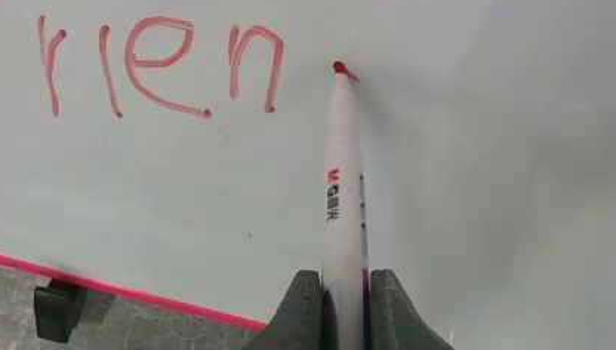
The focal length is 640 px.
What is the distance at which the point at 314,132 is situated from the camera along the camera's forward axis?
202mm

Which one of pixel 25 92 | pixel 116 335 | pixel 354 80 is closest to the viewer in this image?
pixel 354 80

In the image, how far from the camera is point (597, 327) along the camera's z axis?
232 mm

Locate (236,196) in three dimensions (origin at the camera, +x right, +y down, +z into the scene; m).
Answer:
(-0.025, 0.008, 0.227)

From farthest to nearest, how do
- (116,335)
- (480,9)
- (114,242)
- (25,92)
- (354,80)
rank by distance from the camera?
(116,335)
(114,242)
(25,92)
(354,80)
(480,9)

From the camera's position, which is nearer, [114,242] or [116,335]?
[114,242]

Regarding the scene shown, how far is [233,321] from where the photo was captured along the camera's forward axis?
0.279m

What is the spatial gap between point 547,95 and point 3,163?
0.190 m

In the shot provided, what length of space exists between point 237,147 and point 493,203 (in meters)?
0.086

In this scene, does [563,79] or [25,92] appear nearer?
[563,79]

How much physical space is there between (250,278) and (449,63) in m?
0.124

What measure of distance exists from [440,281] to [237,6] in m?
0.122

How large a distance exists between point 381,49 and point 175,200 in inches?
3.90

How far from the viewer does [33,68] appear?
0.209 metres

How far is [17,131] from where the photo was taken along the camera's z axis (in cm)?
22.8

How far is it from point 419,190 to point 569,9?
7.4 centimetres

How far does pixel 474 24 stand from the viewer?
0.550 feet

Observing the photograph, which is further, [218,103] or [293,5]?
[218,103]

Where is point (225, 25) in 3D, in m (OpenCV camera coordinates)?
(-0.022, -0.042, 0.184)

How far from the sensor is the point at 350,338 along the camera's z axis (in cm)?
10.1

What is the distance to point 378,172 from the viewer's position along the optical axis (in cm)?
20.7

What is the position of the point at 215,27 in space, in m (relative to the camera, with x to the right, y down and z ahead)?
(-0.026, -0.041, 0.186)

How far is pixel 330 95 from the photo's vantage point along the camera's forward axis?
180 millimetres
